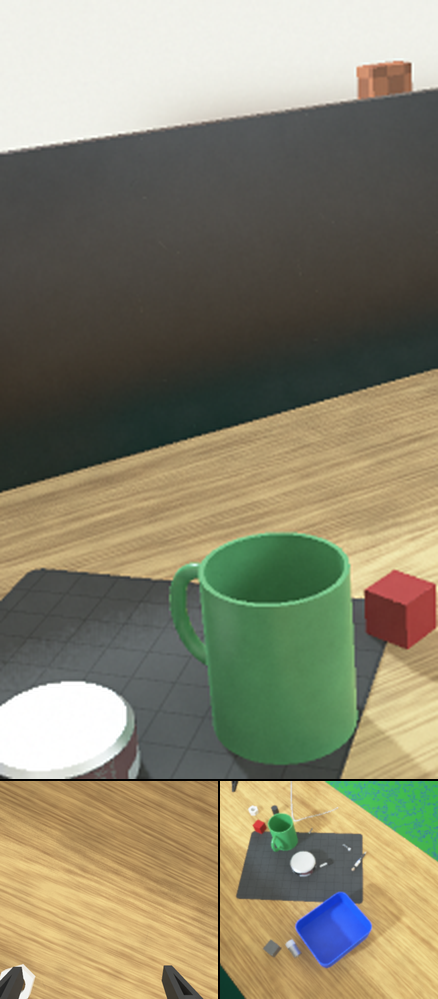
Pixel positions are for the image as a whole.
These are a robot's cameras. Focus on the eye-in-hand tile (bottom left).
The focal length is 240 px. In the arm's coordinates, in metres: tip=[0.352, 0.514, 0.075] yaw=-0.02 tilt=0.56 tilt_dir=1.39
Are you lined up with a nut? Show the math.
Nut: at (27, 979)
Spot straight below the gripper: (82, 953)
Error right in the image ≈ -0.055 m
Error up in the image ≈ -0.022 m
Image right, in the arm's axes = (cos(yaw), sin(yaw)) = (cos(-0.02), sin(-0.02)) = (1.000, -0.020)
Image up, in the arm's axes = (-sin(yaw), cos(yaw)) = (0.020, 1.000)
Move = error right × image right + error up × image up = -0.055 × (1.000, -0.020) + (-0.022) × (0.020, 1.000) = (-0.055, -0.021) m
Target = tip + move = (0.352, 0.514) + (-0.055, -0.021) = (0.297, 0.493) m
Length of the move = √((-0.055)² + (-0.021)²) = 0.059 m
Lined up (within 0.02 m)? 0.059 ≥ 0.02, so no
